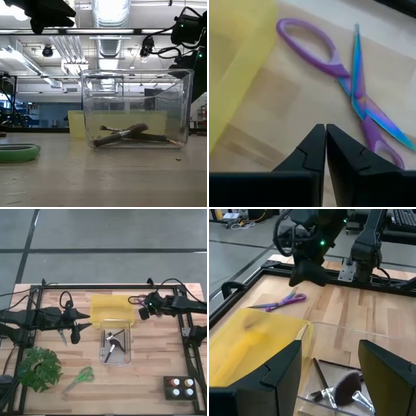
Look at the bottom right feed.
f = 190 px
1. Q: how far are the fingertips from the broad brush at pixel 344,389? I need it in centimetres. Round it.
29 cm
